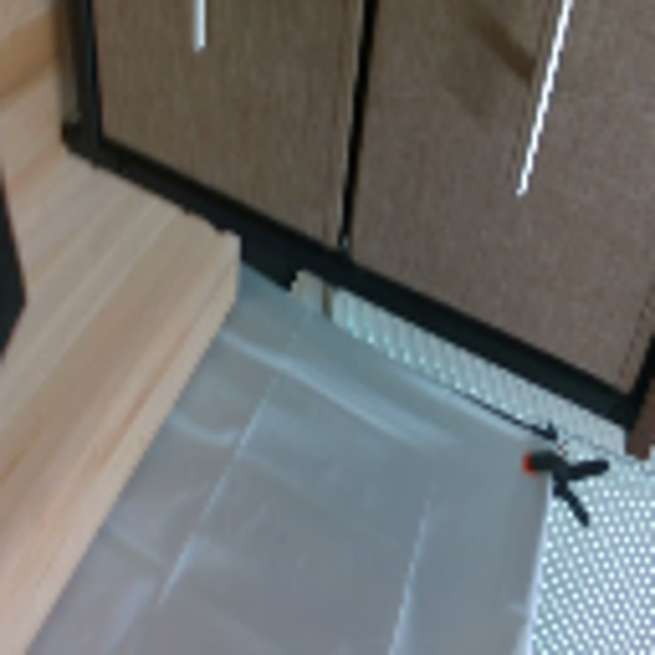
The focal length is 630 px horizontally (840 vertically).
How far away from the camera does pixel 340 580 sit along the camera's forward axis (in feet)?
2.40

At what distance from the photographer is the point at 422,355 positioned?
3.198ft

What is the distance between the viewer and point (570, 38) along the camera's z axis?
0.33m

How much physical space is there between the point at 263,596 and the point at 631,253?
49.1cm

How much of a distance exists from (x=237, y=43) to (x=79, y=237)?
24.8cm

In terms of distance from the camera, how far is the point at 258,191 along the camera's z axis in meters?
0.46

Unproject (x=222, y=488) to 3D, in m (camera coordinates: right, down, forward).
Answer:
(-0.129, 0.149, 0.772)

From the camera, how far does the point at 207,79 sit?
443 millimetres

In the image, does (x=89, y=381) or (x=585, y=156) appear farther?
(x=89, y=381)

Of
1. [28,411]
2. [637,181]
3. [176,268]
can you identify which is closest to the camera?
[637,181]

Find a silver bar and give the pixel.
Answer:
(202,23)

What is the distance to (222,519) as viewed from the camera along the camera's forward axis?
748mm

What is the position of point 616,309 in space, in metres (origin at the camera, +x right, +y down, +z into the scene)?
(0.172, -0.007, 0.380)

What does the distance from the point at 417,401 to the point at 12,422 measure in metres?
0.54

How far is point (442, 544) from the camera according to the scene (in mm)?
785

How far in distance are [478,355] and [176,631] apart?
0.42 meters

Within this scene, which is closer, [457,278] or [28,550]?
[457,278]

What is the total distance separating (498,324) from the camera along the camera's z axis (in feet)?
1.36
